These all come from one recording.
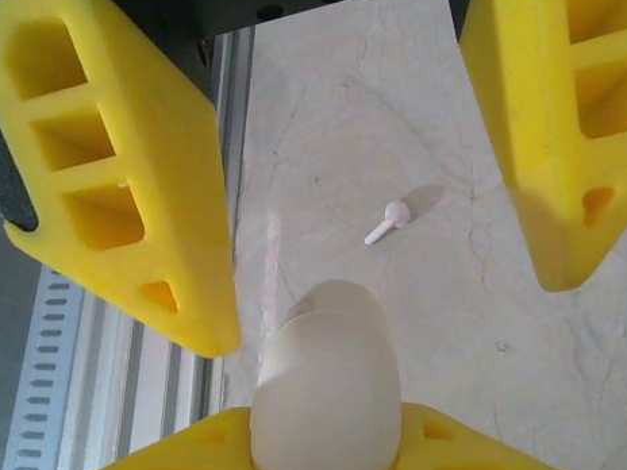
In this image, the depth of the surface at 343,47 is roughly 37.6 cm.
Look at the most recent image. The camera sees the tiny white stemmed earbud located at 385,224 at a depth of 32.3 cm.
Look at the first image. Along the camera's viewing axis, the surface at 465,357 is 29.0 cm out.
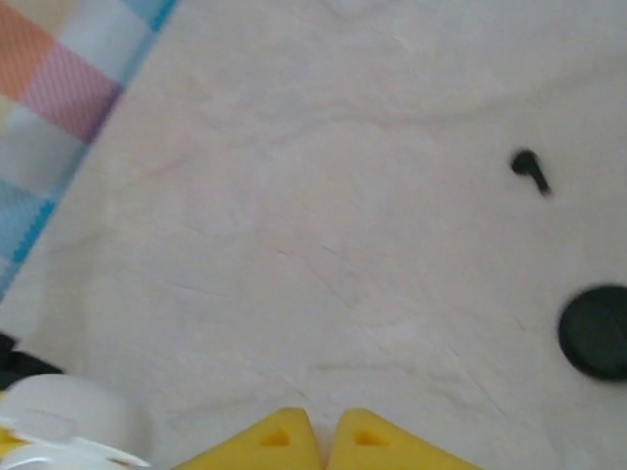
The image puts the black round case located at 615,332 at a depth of 25.4 cm.
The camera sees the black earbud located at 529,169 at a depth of 32.1 cm.
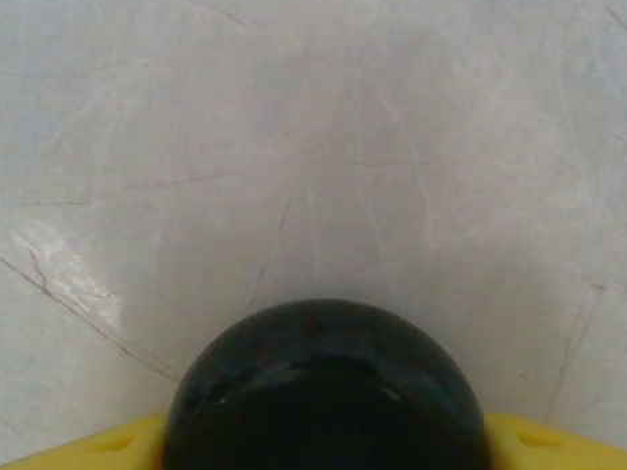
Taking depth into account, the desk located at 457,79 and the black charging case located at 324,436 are 5.5 cm apart.
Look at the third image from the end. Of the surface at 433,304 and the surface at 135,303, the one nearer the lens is the surface at 135,303.
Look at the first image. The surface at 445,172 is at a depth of 32.7 cm.
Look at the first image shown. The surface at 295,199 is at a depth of 34.8 cm.
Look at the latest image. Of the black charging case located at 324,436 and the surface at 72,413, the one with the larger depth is the surface at 72,413.
